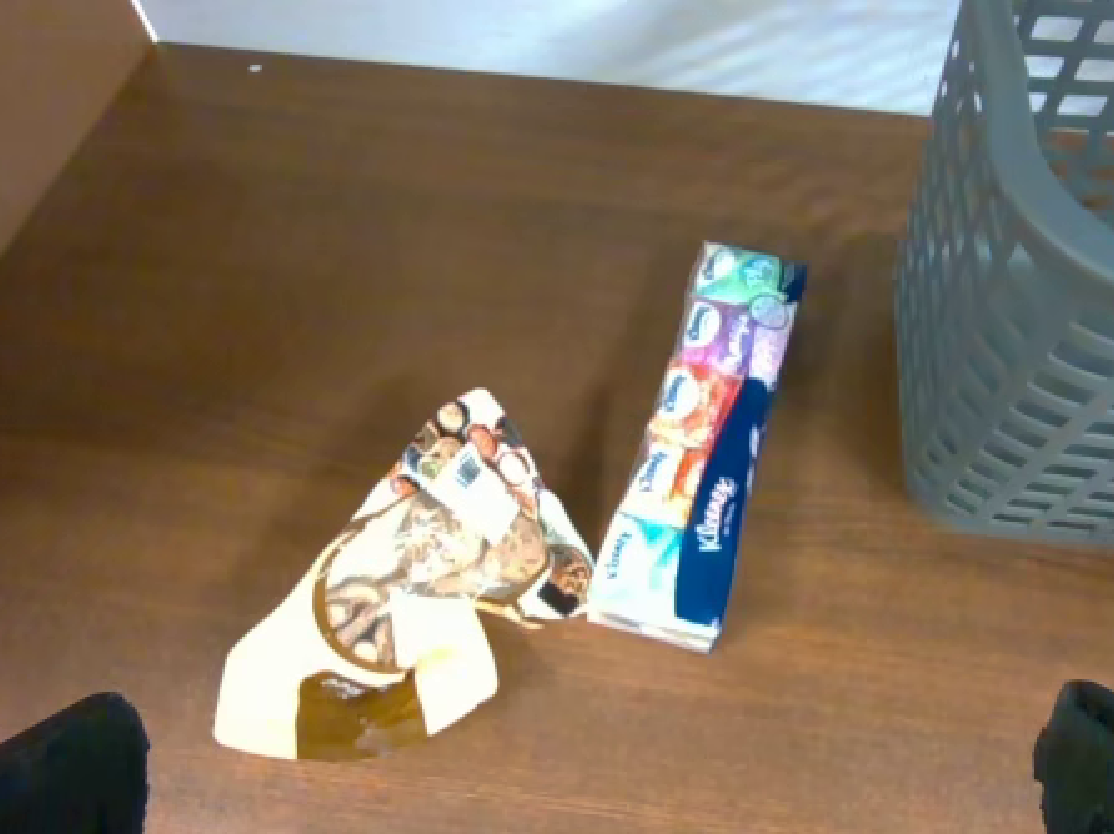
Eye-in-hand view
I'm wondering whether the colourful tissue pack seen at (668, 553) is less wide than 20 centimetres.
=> yes
